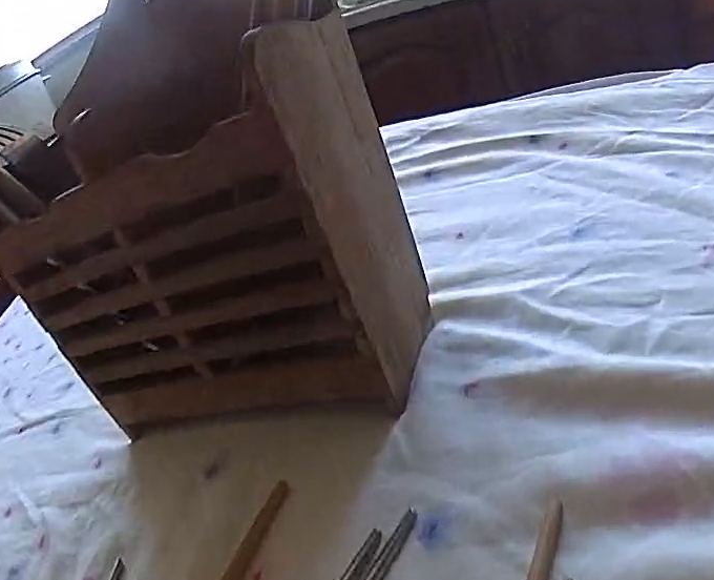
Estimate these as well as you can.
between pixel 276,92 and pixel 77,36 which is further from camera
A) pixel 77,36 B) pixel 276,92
A
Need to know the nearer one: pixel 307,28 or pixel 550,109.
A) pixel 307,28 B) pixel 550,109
A
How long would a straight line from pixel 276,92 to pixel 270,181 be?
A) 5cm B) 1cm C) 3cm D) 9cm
C
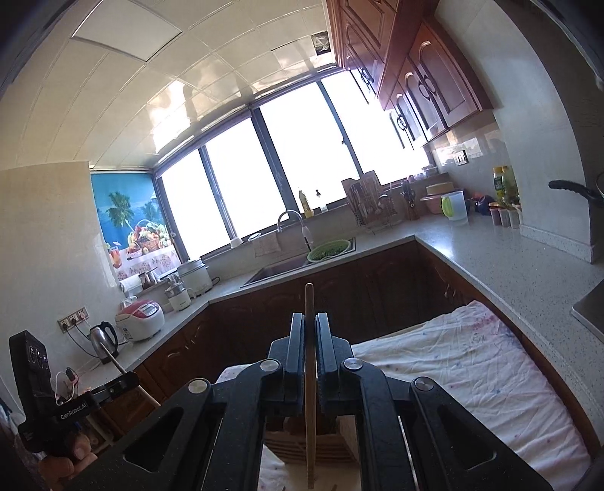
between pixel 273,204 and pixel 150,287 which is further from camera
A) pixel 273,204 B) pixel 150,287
A
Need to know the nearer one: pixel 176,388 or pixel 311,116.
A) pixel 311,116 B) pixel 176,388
B
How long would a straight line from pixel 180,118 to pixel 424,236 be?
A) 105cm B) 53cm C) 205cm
C
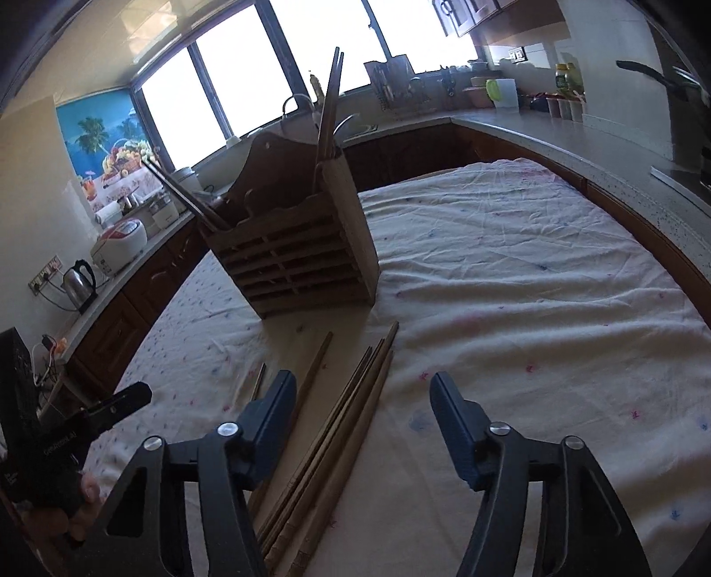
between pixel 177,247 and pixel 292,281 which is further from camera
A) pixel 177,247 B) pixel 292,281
A
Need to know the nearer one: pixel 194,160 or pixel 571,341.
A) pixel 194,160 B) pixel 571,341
B
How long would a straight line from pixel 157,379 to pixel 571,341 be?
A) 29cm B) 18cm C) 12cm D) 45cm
D
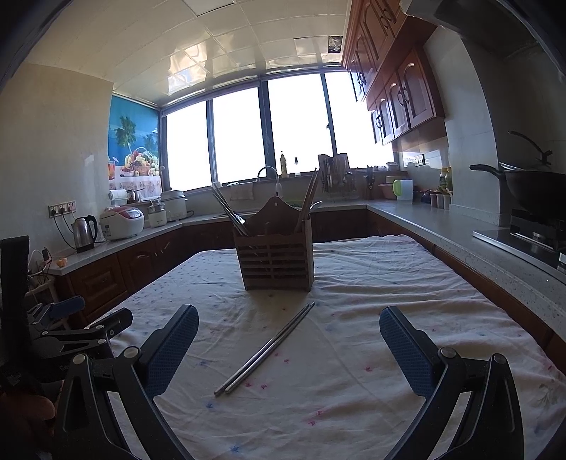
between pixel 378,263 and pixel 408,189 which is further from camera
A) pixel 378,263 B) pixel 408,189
B
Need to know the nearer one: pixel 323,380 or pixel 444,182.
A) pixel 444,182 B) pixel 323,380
B
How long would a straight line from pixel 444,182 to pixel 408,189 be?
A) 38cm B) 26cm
B
